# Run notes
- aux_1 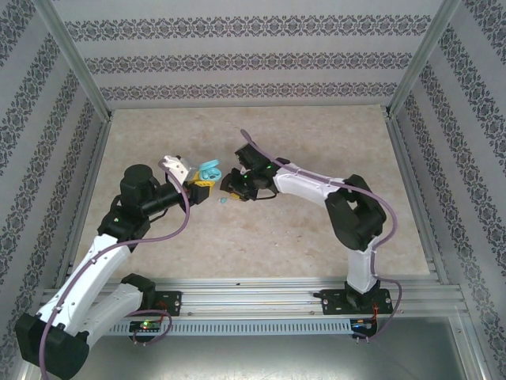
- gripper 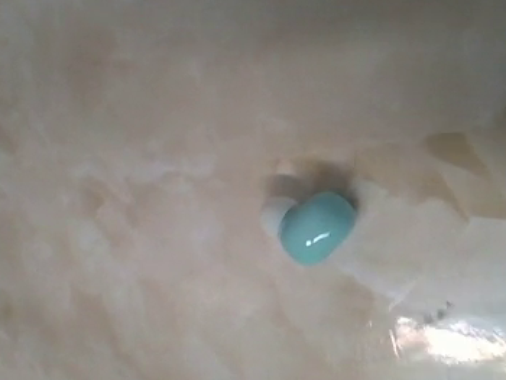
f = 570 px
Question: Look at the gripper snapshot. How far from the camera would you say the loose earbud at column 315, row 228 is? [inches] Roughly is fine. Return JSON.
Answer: {"answer_in": 6}

